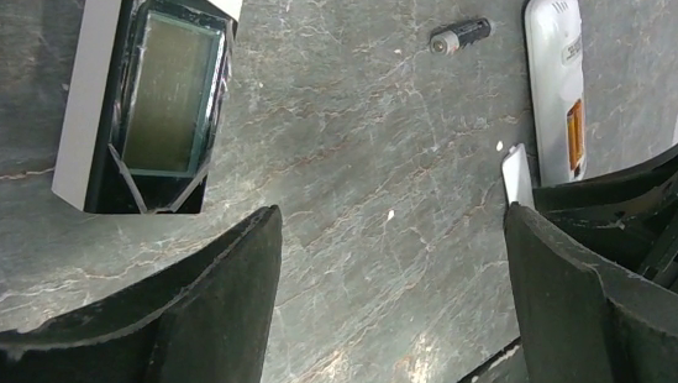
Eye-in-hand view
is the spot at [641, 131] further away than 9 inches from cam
yes

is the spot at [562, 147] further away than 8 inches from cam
yes

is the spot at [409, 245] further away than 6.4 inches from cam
yes

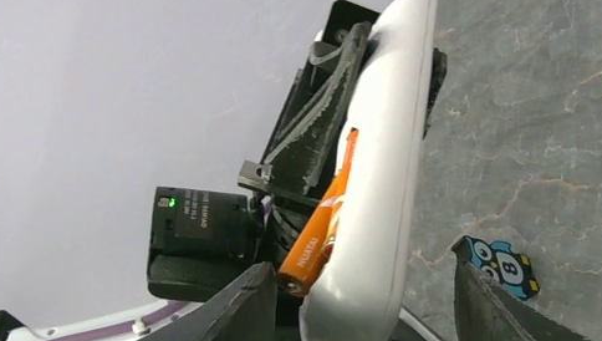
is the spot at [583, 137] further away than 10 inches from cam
yes

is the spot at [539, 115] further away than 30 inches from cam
no

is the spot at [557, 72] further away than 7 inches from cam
yes

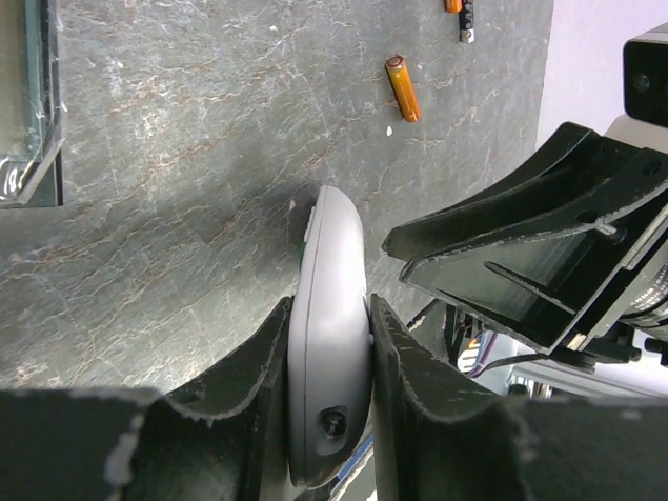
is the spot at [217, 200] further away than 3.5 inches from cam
yes

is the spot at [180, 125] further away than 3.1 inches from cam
yes

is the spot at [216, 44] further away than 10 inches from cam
no

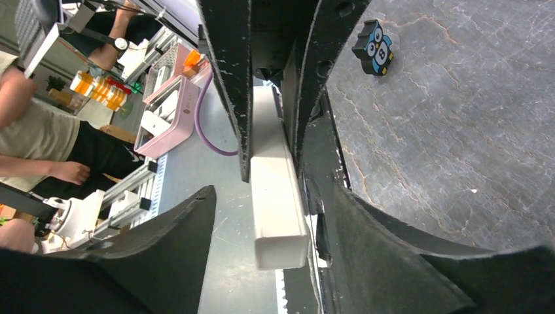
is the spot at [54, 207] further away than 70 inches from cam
no

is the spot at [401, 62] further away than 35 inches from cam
no

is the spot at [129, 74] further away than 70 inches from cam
no

